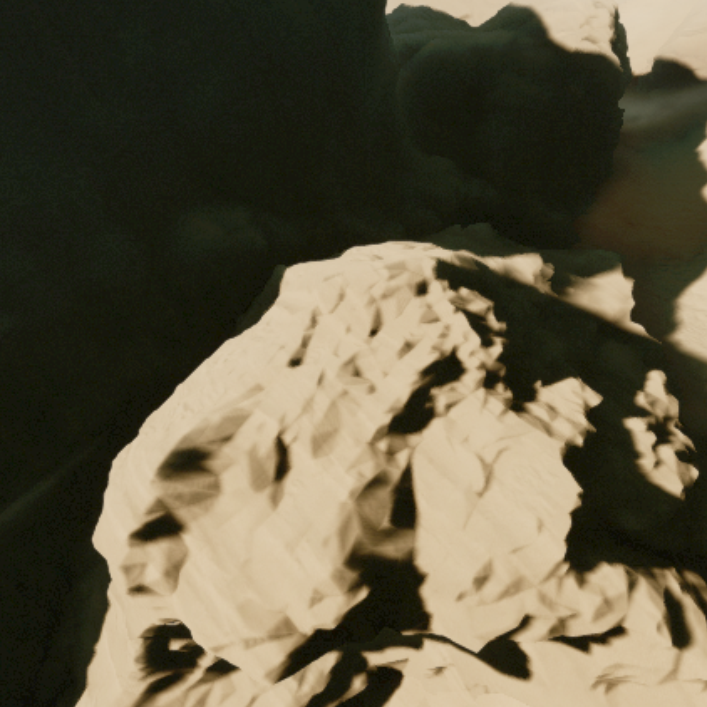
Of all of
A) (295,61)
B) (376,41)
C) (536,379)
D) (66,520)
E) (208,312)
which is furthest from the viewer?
(376,41)

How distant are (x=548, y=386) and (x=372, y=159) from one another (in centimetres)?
1725

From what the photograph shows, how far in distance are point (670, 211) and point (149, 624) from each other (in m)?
33.5

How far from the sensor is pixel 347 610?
1115cm

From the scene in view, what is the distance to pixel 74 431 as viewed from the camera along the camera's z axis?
17789 mm

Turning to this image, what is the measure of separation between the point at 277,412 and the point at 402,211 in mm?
18341

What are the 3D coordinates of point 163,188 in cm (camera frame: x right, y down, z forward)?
(-839, -729, 2322)

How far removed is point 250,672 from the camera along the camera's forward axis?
10862mm

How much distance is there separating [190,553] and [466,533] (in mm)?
6223

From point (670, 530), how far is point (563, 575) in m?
4.28

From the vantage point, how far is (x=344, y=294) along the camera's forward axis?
15.2 m

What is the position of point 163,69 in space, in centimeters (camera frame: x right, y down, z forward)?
(-893, -1333, 2456)

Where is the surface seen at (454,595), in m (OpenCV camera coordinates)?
(2.20, 5.27, 11.91)

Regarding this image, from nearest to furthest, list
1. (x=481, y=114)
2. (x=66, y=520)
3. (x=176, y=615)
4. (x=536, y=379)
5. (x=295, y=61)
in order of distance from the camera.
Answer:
(x=176, y=615), (x=536, y=379), (x=66, y=520), (x=295, y=61), (x=481, y=114)

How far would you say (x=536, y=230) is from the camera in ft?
107

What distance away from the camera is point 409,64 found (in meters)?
35.6

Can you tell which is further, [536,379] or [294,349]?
[536,379]

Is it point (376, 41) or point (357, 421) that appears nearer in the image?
point (357, 421)

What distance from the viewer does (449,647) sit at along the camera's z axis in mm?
15533

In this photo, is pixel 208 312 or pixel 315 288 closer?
pixel 315 288

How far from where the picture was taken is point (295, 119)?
77.3 feet

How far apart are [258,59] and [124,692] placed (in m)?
23.8

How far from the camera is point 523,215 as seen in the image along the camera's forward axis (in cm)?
3279
